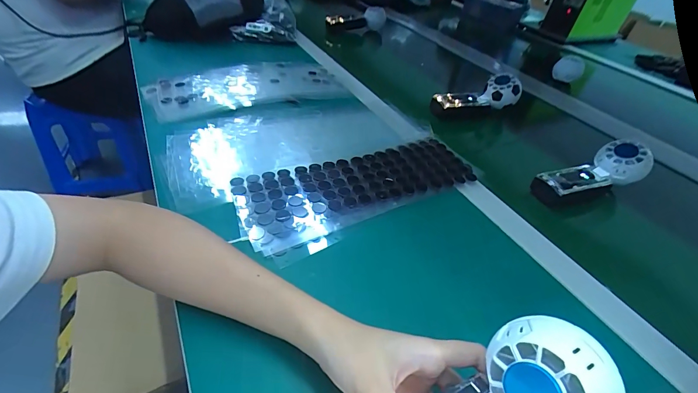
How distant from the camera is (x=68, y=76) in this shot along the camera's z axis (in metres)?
1.008

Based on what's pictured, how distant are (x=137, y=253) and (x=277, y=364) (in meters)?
0.146

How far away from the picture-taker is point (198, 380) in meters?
0.271

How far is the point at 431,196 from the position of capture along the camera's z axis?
418 millimetres

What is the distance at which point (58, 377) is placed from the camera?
34.85 inches

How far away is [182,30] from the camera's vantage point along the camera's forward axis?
773 mm

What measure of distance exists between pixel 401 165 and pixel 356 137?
0.277 ft

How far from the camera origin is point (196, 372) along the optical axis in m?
0.273

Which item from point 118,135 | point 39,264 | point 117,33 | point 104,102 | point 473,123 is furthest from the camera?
point 118,135

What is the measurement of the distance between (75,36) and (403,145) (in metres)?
0.988

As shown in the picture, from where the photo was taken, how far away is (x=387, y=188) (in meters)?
0.415

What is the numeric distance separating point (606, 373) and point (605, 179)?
0.381 m

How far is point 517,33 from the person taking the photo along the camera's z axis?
1159mm

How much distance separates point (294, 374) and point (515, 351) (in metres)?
0.163

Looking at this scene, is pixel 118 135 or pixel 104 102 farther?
pixel 118 135

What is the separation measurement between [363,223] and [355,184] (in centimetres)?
6.1

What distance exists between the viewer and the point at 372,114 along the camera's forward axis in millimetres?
556

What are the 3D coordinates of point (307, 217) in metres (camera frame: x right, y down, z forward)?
(-0.046, 0.024, 0.367)

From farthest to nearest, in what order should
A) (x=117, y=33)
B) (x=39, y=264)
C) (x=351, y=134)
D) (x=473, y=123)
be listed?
(x=117, y=33) > (x=473, y=123) > (x=351, y=134) > (x=39, y=264)

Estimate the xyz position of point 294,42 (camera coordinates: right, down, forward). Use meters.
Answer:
(-0.132, -0.376, 0.807)

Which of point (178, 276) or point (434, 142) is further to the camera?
point (434, 142)

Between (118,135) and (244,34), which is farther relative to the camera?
(118,135)

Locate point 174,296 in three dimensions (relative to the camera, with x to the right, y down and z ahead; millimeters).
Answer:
(-147, 84, 278)
